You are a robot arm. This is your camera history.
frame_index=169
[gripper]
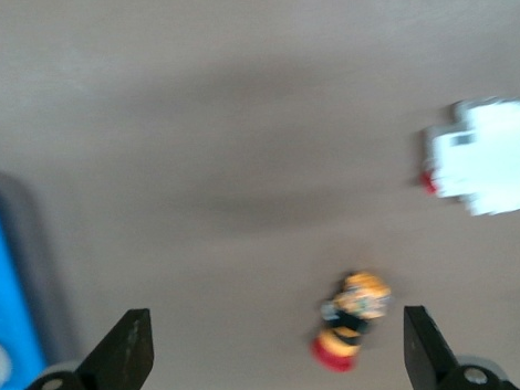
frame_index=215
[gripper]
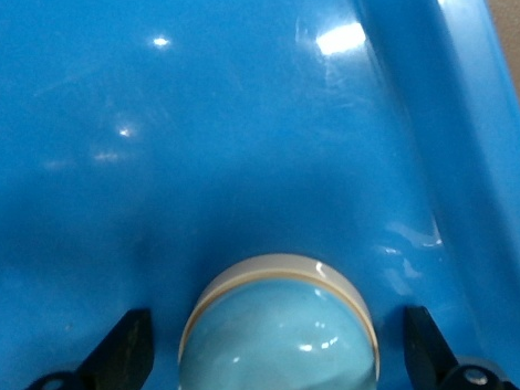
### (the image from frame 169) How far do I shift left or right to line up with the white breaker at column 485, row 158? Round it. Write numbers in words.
right: five inches

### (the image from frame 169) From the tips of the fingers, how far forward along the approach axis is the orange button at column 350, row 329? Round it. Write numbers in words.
seven inches

